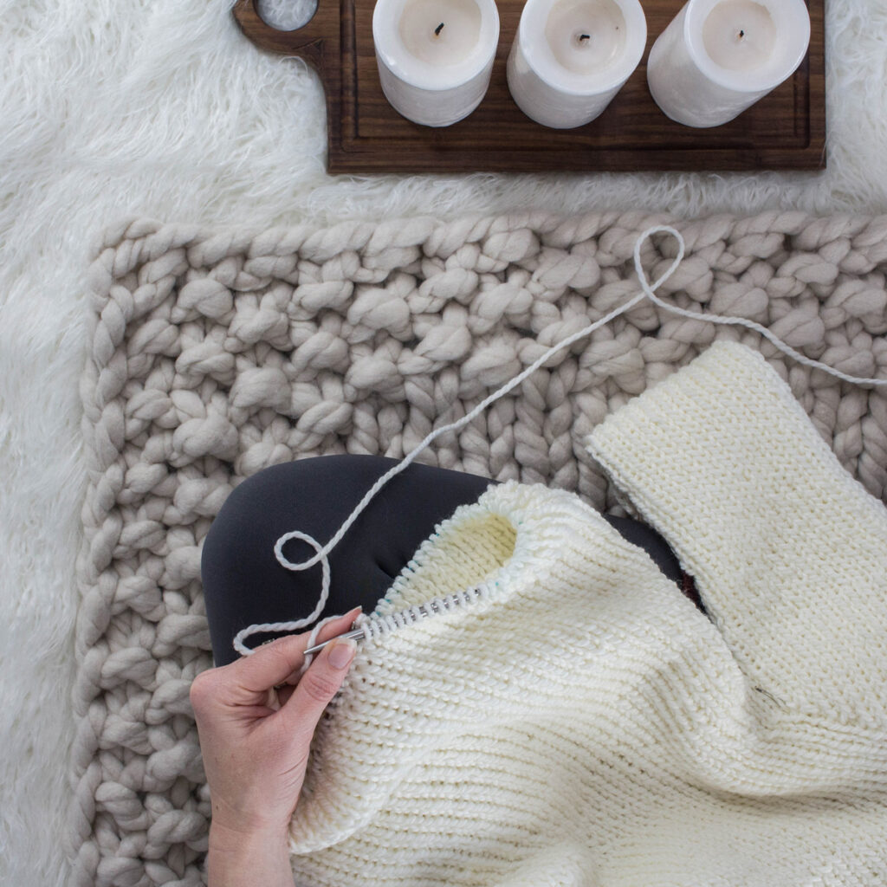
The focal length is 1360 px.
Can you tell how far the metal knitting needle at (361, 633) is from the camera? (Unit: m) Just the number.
0.838
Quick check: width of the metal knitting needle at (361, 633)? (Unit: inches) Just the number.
0.2
